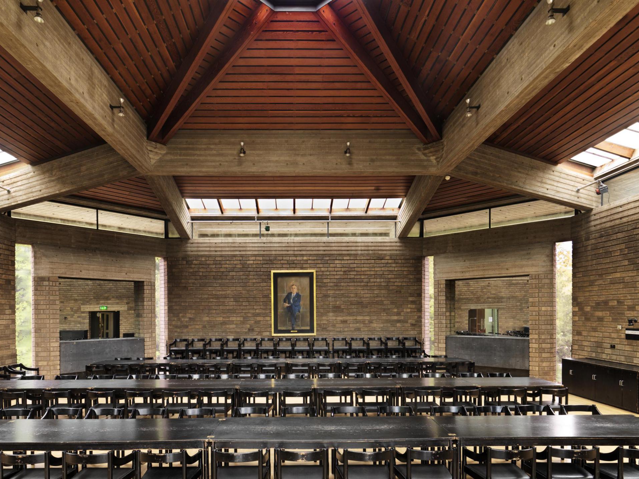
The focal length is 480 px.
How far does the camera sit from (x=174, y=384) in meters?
8.95

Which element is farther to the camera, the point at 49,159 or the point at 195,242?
the point at 195,242

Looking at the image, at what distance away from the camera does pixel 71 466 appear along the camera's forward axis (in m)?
6.01

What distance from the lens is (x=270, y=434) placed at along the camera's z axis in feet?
17.7

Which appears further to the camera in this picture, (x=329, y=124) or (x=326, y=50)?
(x=329, y=124)

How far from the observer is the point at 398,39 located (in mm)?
8363

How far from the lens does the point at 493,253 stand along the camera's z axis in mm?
16407

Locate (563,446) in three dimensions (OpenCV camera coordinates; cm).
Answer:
(283, 240, 575)

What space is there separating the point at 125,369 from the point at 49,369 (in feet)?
10.2

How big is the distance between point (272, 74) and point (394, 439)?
6.92 m

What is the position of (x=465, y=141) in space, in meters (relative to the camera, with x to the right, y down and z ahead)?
(2.86, -1.94, 9.67)

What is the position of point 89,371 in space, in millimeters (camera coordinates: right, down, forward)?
(-6485, 3720, 13380)

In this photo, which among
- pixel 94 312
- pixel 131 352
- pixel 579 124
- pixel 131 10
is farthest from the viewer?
pixel 94 312

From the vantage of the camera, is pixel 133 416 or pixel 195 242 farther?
pixel 195 242

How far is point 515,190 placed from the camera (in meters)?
12.5

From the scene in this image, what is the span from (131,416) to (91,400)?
2.71m

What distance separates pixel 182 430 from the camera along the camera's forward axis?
5.64 meters

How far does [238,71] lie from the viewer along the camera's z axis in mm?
9168

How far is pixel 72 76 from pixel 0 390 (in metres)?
5.79

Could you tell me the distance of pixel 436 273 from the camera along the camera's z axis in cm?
1800

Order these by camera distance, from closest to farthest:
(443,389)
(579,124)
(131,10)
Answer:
1. (131,10)
2. (443,389)
3. (579,124)

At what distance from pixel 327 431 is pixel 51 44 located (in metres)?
6.10

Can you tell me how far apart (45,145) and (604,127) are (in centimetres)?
1223
